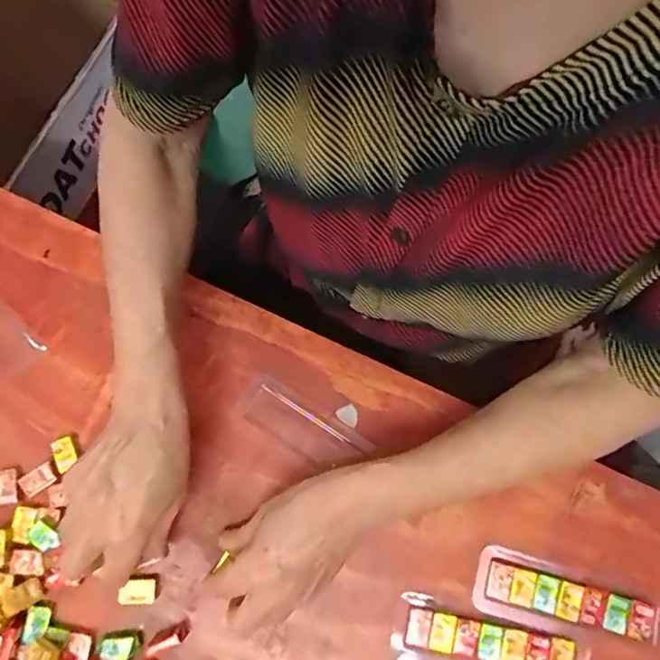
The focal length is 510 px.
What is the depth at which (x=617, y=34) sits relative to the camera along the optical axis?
0.606 feet

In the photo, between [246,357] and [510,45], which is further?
[246,357]

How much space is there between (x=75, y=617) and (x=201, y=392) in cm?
18.4

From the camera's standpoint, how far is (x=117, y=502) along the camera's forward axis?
1.054 ft

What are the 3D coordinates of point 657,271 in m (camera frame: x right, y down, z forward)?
(0.167, -0.030, 0.261)

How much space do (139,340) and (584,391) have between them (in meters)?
0.288

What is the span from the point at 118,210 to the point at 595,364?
325 millimetres

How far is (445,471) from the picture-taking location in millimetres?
330

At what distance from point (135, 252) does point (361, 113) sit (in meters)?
0.171

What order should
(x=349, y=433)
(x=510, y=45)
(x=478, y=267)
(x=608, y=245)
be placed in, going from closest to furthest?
1. (x=510, y=45)
2. (x=608, y=245)
3. (x=478, y=267)
4. (x=349, y=433)

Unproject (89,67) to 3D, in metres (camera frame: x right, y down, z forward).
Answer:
(-0.358, -0.392, 0.767)

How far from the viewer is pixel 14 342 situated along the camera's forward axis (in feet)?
1.355

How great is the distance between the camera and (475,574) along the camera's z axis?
1.237ft

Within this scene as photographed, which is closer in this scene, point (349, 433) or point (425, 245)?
point (425, 245)

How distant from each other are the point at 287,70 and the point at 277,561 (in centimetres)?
28.7

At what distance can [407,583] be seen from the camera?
14.84 inches

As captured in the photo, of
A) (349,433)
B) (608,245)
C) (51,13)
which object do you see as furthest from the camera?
(51,13)

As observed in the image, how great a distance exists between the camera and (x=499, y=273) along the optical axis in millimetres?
301

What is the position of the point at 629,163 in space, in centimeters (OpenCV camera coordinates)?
(12.8, -7.1, 21.9)

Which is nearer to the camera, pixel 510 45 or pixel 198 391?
pixel 510 45

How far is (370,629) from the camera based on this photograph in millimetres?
374

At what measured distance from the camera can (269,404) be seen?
0.408 m

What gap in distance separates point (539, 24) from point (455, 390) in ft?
1.296
